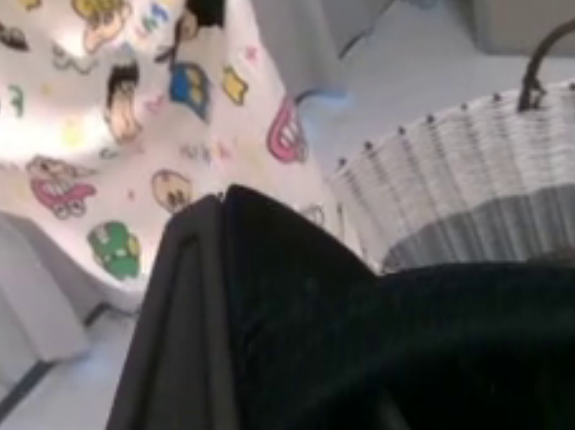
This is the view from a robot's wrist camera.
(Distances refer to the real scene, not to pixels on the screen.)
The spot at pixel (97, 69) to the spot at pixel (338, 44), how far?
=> roughly 145.0 centimetres
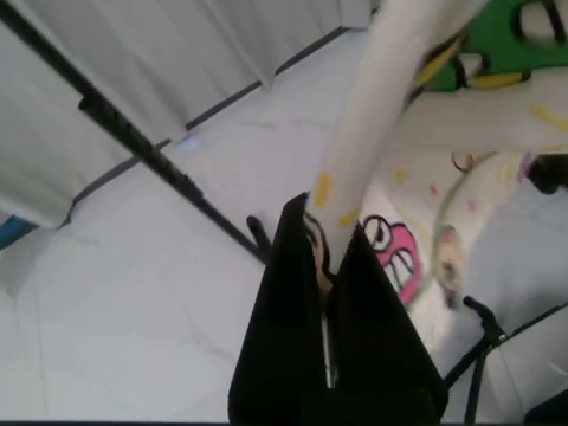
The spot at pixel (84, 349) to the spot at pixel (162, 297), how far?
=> roughly 29.7 centimetres
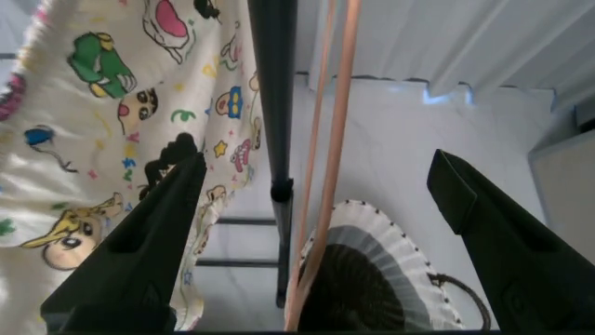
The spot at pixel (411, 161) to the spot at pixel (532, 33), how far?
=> roughly 54.8 centimetres
